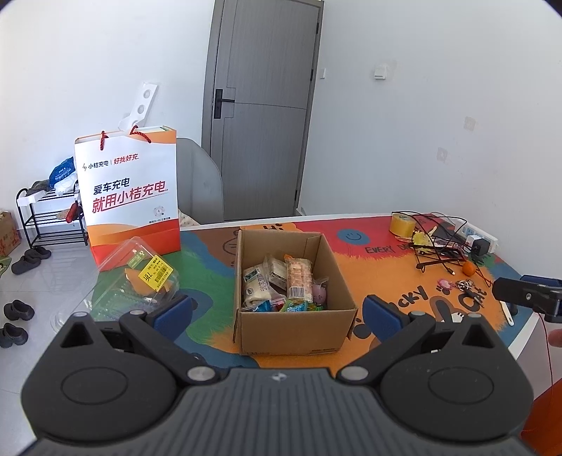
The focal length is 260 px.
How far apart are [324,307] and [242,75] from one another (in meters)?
1.895

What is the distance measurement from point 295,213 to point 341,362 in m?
2.173

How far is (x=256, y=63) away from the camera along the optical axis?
1.696 meters

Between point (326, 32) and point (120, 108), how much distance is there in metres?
1.697

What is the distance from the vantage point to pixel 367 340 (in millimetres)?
395

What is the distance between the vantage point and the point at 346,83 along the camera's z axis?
152.5 cm

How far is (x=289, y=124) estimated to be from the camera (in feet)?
6.707

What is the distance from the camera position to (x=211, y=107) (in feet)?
5.790

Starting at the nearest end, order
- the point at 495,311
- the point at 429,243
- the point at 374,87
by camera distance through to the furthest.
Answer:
the point at 495,311, the point at 429,243, the point at 374,87

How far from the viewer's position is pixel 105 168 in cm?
38.4

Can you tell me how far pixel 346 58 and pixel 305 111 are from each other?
0.637 m

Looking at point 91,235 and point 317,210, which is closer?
point 91,235

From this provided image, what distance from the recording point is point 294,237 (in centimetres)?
47.9

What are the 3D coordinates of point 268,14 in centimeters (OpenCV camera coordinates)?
(-7.6, -172.2, 149.9)

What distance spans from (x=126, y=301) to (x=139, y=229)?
0.182 metres

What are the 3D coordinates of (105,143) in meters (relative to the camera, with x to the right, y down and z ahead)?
(-0.304, -0.163, 0.368)

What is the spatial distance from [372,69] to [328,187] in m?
0.926

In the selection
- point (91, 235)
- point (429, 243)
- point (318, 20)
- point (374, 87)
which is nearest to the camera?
point (91, 235)

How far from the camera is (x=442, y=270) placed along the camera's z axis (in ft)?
1.964

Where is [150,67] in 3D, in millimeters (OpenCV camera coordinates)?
(-920, -1210, 1436)

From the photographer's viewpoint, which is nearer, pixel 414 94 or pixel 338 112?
pixel 414 94

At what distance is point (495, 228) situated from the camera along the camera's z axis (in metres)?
0.737

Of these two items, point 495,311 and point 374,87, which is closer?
point 495,311
